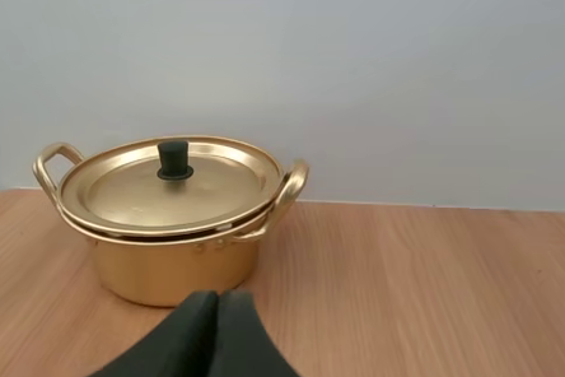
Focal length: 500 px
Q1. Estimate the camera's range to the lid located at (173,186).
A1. 14.3 inches

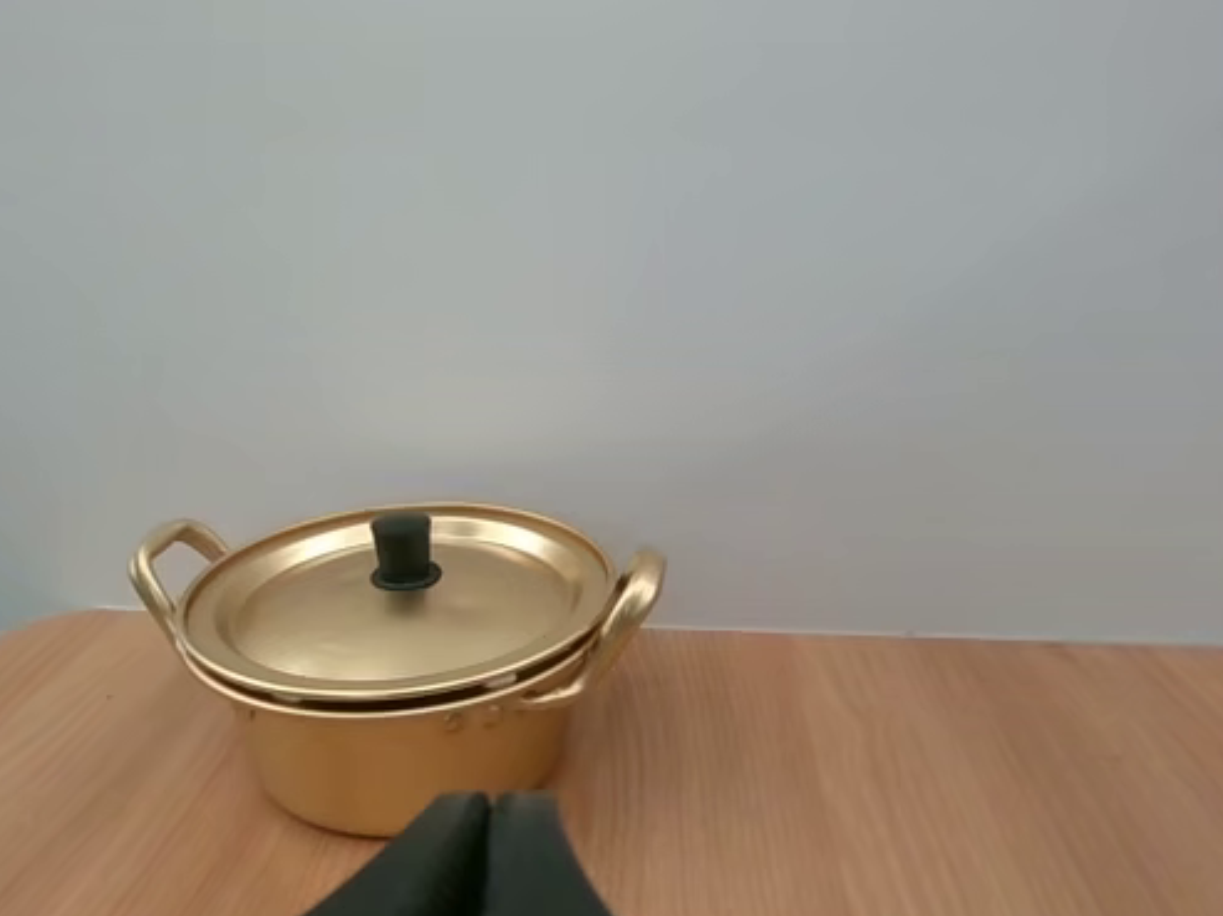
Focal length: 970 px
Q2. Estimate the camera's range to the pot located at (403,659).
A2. 13.0 inches

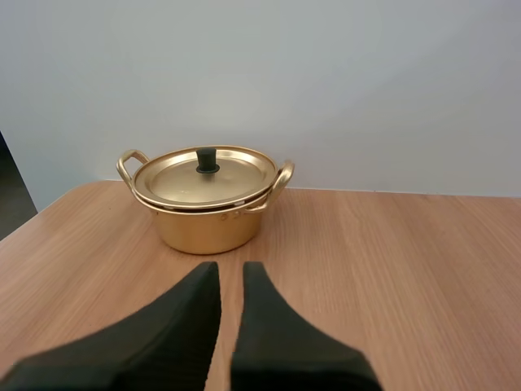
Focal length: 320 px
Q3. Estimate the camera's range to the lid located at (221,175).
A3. 14.3 inches

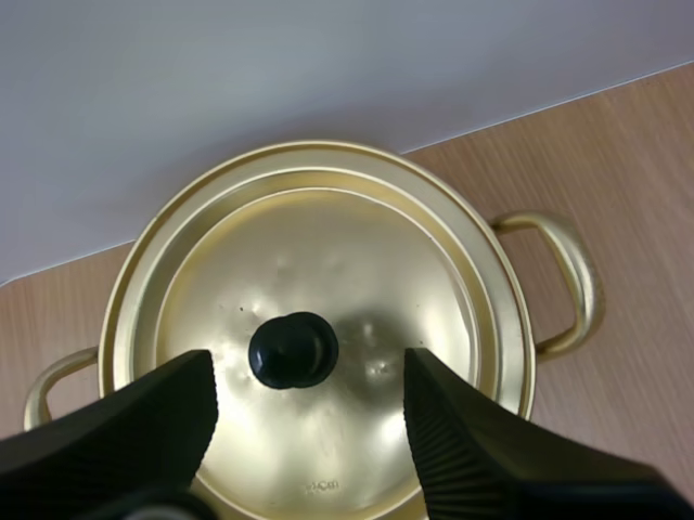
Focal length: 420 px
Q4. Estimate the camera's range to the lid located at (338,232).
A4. 6.5 inches

